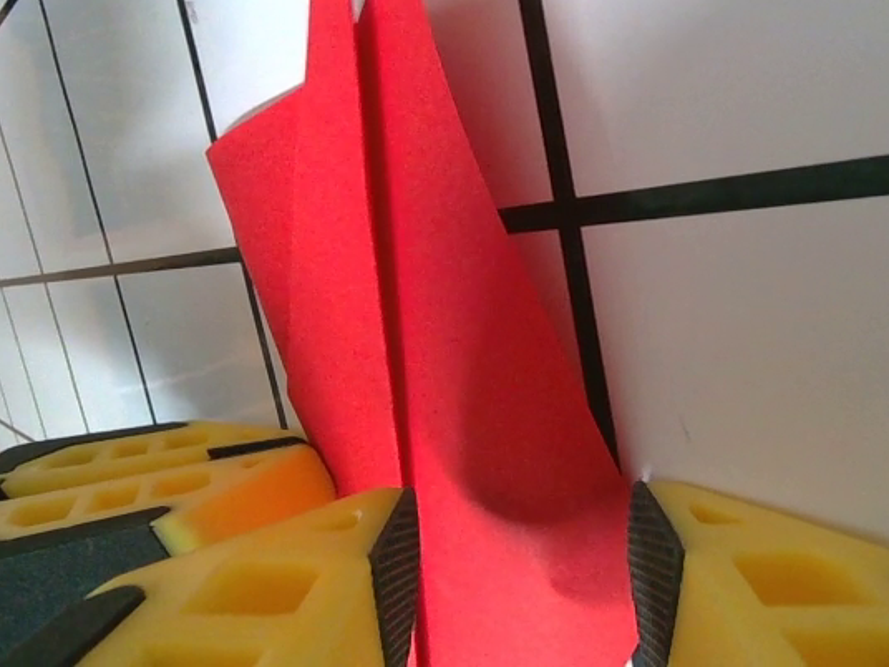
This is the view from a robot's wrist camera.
<question>left/right + up/down from the gripper's centerline to the layered red paper plane
Answer in a sentence.</question>
<answer>Shift 1.4 cm to the left and 0.8 cm up.</answer>
